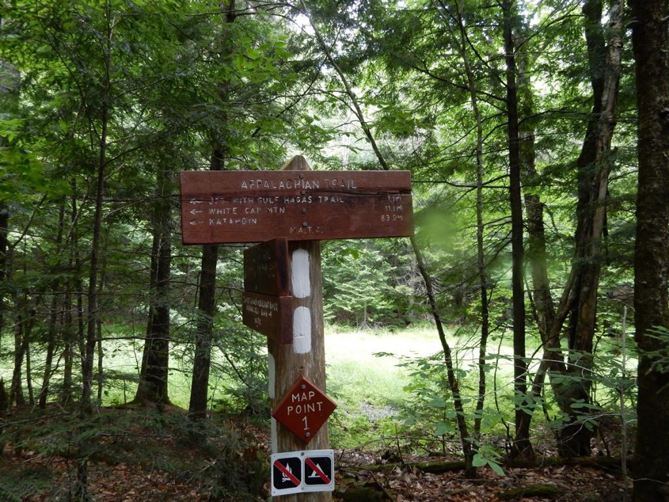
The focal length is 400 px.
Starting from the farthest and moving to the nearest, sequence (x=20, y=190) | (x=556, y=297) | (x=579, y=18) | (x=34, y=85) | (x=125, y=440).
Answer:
(x=556, y=297) → (x=579, y=18) → (x=34, y=85) → (x=20, y=190) → (x=125, y=440)

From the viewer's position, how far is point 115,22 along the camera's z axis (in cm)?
346

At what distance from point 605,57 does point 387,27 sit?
2645 mm

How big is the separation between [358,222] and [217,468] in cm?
270

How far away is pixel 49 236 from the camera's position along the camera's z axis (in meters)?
5.16

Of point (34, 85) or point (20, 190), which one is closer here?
point (20, 190)

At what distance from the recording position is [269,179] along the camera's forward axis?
7.30 ft

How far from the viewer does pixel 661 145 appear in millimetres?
3314

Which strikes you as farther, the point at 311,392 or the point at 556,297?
the point at 556,297

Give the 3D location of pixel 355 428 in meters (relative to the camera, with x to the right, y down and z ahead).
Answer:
(0.44, 3.68, 8.37)

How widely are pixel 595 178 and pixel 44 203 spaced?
257 inches

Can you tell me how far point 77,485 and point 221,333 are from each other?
154cm

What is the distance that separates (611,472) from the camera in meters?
5.03

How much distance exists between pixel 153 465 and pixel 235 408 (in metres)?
2.46

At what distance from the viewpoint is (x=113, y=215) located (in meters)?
4.27

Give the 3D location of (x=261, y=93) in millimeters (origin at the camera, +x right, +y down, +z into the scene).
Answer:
(-1169, -2499, 6418)

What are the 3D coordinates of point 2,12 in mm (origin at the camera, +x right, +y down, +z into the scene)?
(-2667, -1921, 3246)

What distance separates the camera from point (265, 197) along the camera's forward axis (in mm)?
2205

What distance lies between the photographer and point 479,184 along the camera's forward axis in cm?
465

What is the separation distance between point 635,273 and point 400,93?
4.39 m

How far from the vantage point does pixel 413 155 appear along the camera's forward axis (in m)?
5.77

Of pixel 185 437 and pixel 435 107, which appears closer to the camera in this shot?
pixel 185 437

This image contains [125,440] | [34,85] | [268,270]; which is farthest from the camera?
[34,85]
